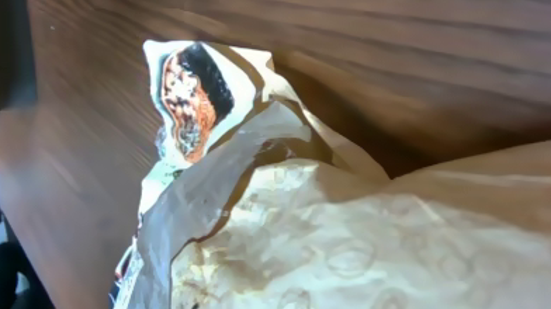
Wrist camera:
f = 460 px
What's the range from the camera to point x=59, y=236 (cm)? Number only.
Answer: 45.5
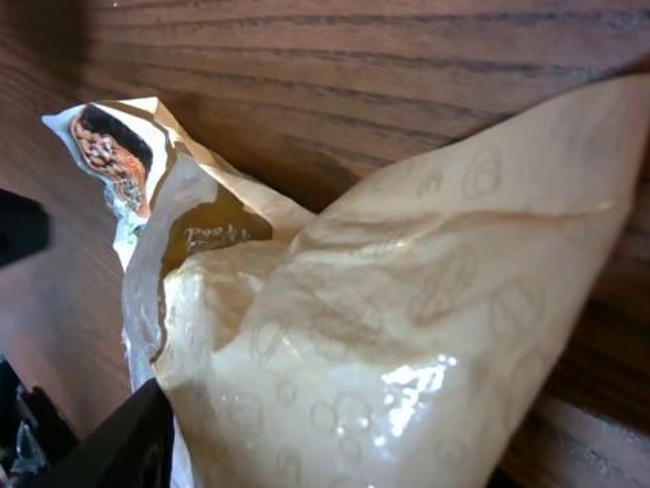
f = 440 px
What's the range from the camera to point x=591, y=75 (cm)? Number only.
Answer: 7.2
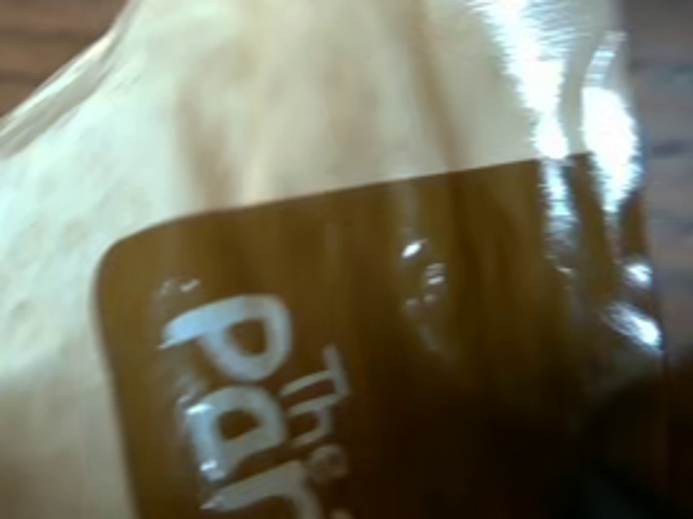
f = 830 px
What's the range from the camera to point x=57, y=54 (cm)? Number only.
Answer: 12.7
